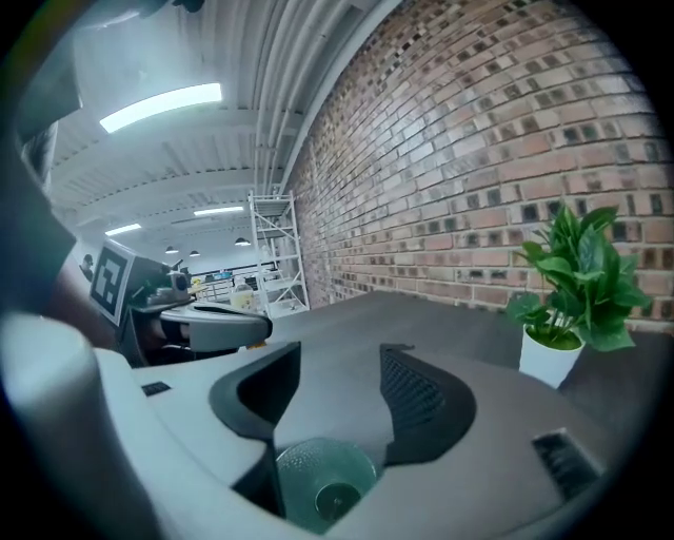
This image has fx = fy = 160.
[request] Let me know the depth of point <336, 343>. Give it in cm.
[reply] 40.5 cm
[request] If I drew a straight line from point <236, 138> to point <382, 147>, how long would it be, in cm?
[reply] 247.4 cm
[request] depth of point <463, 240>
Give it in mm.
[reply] 441 mm
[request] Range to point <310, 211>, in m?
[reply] 1.680 m
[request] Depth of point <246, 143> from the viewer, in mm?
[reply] 1969 mm
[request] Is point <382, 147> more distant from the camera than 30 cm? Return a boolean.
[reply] true
